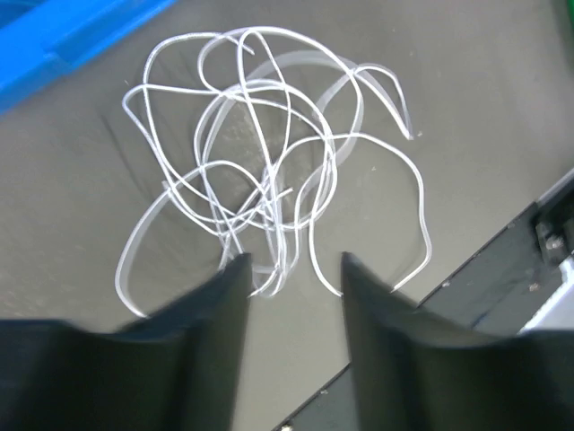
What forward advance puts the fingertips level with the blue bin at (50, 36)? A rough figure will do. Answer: 57 mm
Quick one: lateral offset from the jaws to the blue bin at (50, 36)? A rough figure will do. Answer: 95 mm to the left
